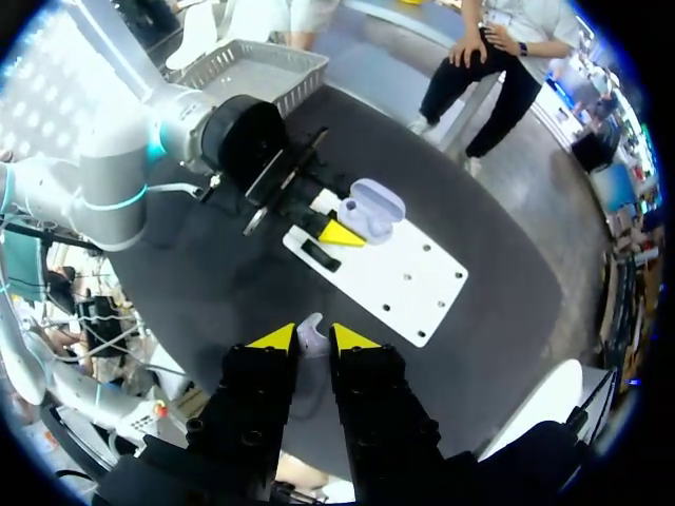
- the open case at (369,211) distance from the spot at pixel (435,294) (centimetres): 24
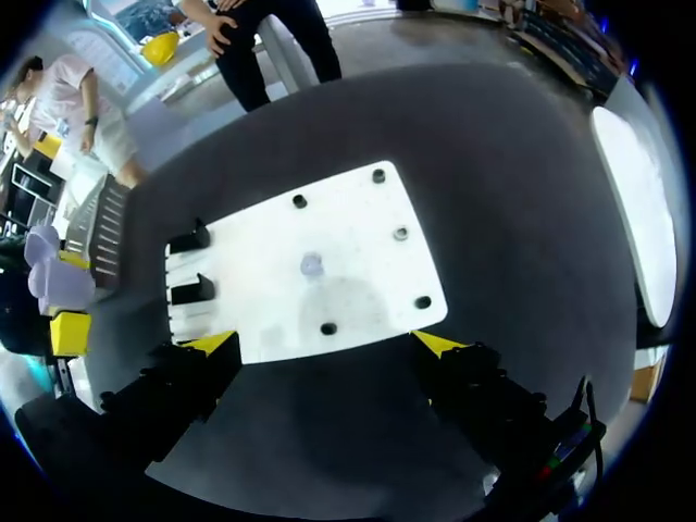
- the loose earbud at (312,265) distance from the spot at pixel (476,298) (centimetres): 15
